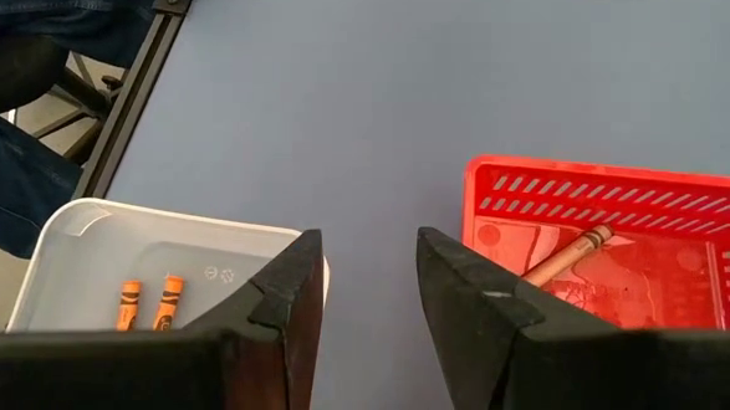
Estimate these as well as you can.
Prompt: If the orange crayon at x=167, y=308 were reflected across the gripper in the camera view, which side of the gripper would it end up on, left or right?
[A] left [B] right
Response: B

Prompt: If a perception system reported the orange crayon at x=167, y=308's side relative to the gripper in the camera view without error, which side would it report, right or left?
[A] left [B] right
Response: A

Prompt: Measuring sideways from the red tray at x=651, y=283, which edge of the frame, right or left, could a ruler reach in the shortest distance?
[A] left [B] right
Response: B

